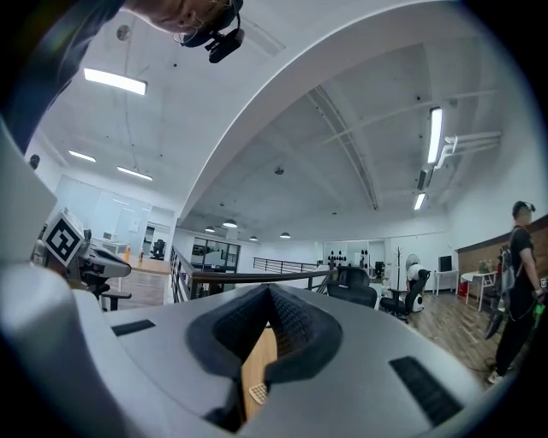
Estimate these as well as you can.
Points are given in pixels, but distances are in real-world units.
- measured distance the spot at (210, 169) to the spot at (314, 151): 2.299 meters
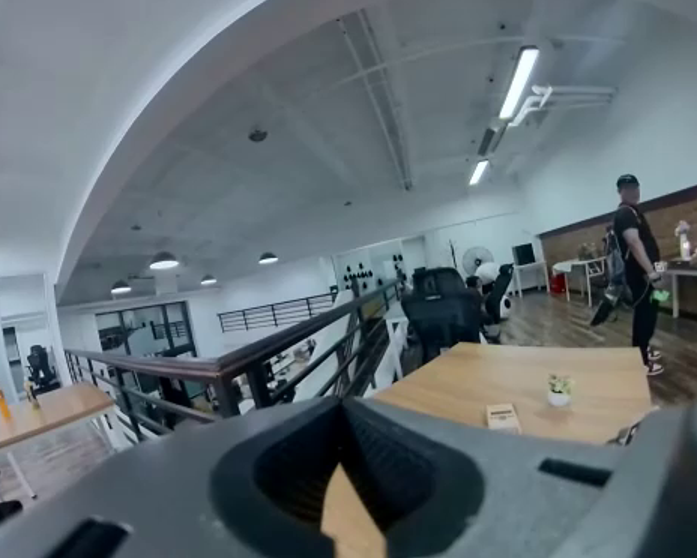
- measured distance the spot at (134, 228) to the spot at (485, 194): 7.684 meters
